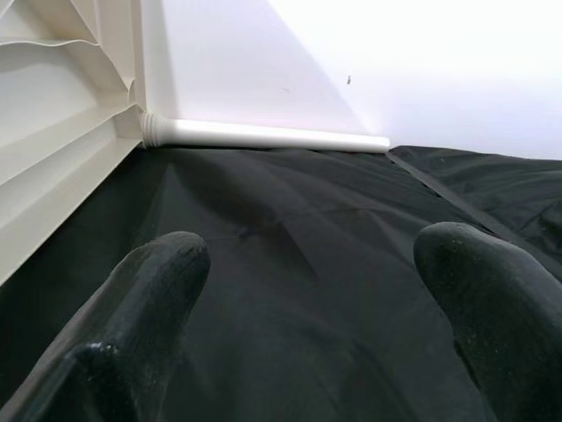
From the lens, point (x=477, y=215) is about 35 centimetres away.
Looking at point (x=140, y=268) and point (x=319, y=257), the camera sits closer to point (x=140, y=268).
Of point (x=196, y=264) and point (x=316, y=145), the camera is farther from point (x=316, y=145).
In camera coordinates, point (x=469, y=361) has a depth of 8 centimetres.
Point (x=206, y=49) sits 52 centimetres from the camera.
The distance of point (x=469, y=361) from point (x=316, y=145) is about 51 centimetres.
